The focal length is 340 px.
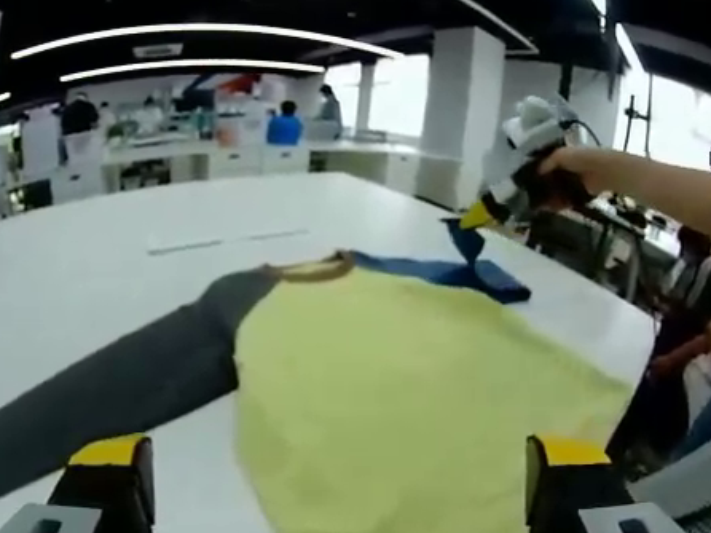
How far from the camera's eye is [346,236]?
2.025 feet

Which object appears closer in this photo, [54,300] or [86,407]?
[86,407]

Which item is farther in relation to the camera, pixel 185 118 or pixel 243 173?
pixel 185 118

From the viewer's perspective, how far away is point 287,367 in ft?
0.91

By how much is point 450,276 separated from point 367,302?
15.6cm

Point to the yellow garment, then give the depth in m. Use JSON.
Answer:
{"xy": [404, 418], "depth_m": 0.242}

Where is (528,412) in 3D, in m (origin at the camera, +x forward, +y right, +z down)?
(0.254, 0.157, 0.126)

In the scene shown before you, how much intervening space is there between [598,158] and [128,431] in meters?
0.52

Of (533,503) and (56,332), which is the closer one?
(533,503)

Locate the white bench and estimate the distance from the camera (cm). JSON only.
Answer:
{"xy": [102, 273], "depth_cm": 39.5}

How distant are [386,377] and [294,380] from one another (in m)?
0.08

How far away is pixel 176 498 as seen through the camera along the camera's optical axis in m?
0.15

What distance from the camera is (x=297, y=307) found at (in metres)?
0.37

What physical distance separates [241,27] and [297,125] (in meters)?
3.09

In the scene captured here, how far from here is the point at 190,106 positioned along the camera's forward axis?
5180mm

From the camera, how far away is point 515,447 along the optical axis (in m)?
0.22

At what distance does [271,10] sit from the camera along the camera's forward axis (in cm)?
386.0

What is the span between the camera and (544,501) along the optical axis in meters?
0.07

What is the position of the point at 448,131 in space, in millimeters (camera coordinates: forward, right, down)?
(4142, 1243, -1803)
